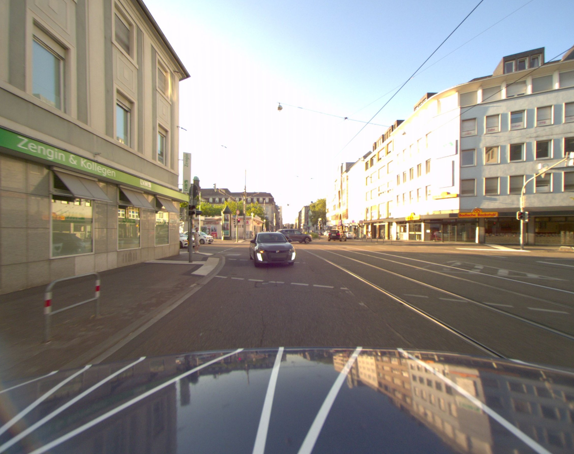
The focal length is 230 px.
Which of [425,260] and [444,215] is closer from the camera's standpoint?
[425,260]

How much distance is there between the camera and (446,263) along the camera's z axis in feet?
37.3

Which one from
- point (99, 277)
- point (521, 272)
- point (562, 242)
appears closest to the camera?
point (99, 277)

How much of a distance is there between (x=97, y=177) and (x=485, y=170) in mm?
30777

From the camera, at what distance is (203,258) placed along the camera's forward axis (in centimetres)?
1303

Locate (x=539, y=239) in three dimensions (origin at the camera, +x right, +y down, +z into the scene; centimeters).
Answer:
(2346, 121, 2199)

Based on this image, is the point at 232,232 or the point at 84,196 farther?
the point at 232,232

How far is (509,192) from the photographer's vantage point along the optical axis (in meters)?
22.8

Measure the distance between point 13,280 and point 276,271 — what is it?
733cm

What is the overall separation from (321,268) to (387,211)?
32631mm

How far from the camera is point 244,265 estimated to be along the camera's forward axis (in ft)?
35.0

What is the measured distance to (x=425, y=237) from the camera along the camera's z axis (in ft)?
92.3

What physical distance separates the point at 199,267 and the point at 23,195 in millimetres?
5788

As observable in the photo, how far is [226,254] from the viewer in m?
15.9

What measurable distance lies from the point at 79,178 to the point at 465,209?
30.1 meters

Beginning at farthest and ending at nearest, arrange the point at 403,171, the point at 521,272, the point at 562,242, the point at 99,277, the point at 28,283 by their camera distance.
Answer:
the point at 403,171 → the point at 562,242 → the point at 521,272 → the point at 99,277 → the point at 28,283

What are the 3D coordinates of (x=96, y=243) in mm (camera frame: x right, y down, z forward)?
(-6559, 571, 7786)

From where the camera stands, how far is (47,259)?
617 centimetres

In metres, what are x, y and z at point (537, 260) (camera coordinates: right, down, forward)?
(13.67, 1.83, 12.87)

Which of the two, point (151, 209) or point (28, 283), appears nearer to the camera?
point (28, 283)

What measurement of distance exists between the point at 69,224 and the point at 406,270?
39.0 feet

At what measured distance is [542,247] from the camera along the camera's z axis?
70.7 ft

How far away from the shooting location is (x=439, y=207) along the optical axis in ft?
84.6
